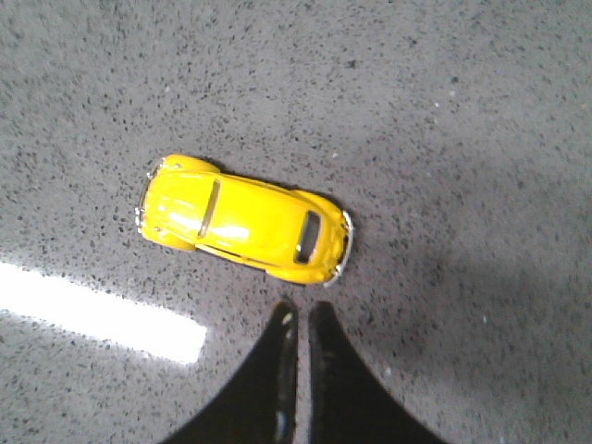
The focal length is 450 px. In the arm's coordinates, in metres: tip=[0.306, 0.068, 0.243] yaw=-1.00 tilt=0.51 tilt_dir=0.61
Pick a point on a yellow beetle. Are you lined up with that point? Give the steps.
Yellow beetle: at (289, 233)
Spot straight below the gripper: (304, 306)
Error right in the image ≈ -0.007 m
Error up in the image ≈ 0.035 m
Image right, in the arm's axes = (cos(yaw), sin(yaw)) = (cos(-1.00), sin(-1.00)) = (0.540, -0.841)
Image up, in the arm's axes = (-sin(yaw), cos(yaw)) = (0.841, 0.540)
Move = error right × image right + error up × image up = -0.007 × (0.540, -0.841) + 0.035 × (0.841, 0.540) = (0.026, 0.025) m
New position = tip + move = (0.306, 0.068) + (0.026, 0.025) = (0.332, 0.093) m
Length of the move = √(0.026² + 0.025²) = 0.036 m
Lined up (within 0.02 m)? 0.036 ≥ 0.02, so no
